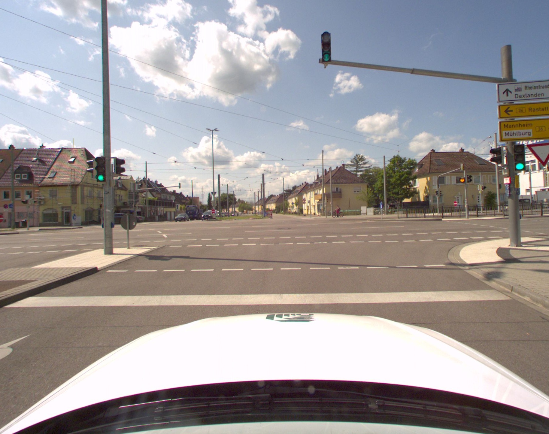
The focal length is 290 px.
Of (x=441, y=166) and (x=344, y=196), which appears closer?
(x=441, y=166)

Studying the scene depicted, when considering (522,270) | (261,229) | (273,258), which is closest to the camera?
(522,270)

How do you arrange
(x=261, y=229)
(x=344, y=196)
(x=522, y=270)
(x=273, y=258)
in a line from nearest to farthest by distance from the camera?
1. (x=522, y=270)
2. (x=273, y=258)
3. (x=261, y=229)
4. (x=344, y=196)

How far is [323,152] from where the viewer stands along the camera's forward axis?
53.6 m

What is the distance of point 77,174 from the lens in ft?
152

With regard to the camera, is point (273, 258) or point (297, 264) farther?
point (273, 258)

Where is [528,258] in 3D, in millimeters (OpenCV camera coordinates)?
(6245, 1014, 6937)

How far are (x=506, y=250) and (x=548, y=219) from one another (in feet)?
46.8

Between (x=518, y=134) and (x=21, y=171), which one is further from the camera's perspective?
(x=21, y=171)

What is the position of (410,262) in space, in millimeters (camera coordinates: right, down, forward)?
(3526, 1149, 7386)

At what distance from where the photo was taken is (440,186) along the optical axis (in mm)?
43515

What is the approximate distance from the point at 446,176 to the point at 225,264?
151 ft

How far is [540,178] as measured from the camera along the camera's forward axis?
158ft

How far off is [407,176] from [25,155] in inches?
2391

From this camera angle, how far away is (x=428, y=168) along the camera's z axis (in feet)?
147

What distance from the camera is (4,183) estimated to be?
45.1 meters

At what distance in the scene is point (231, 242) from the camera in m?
12.1

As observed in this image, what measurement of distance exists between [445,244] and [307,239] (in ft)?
16.7

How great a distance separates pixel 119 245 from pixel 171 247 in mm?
3005

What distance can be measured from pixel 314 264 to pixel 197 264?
3.12 metres

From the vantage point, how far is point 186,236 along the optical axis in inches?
591

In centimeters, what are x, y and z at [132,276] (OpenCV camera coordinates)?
(-314, 130, 672)

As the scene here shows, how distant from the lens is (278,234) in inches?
562
